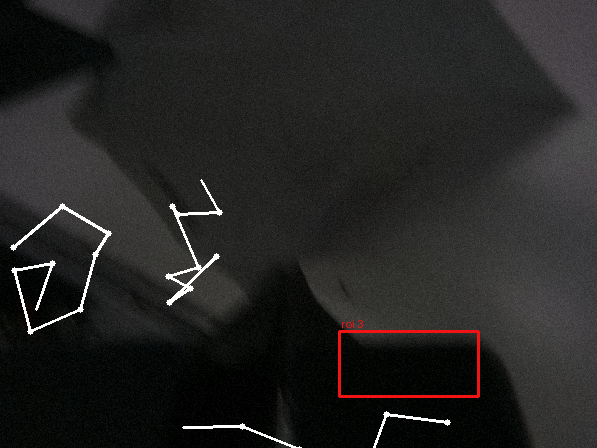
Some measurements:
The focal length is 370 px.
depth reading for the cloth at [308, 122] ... 238 mm
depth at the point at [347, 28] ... 220 mm
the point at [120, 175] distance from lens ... 301 mm
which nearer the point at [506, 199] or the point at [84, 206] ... the point at [506, 199]
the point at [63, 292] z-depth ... 343 mm
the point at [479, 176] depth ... 212 mm
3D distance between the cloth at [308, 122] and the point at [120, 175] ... 167 mm
